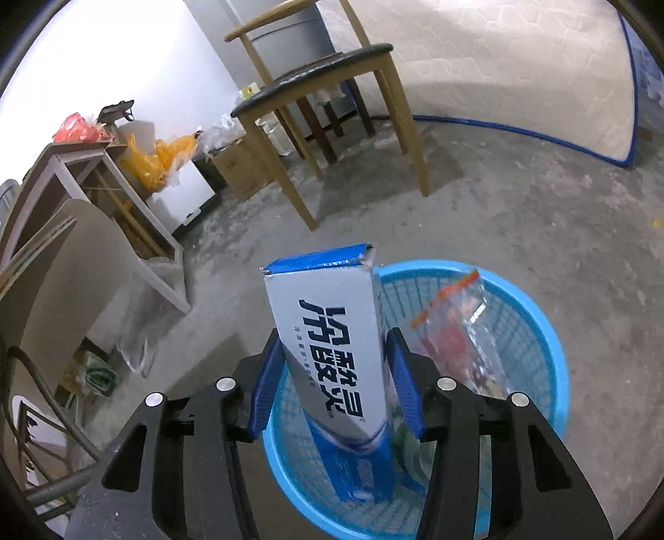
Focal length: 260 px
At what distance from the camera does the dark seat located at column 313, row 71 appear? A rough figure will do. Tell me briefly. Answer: Its depth is about 442 mm.
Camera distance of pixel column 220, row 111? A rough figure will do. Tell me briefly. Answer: Approximately 1476 mm.
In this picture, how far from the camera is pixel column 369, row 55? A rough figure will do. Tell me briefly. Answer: Roughly 413 mm.
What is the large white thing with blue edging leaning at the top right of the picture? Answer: A quilted mattress
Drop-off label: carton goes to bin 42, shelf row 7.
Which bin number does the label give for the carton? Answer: The label says the carton goes to bin 42.
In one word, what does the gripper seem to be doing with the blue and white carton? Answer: Grasping
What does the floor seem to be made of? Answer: Bare grey concrete
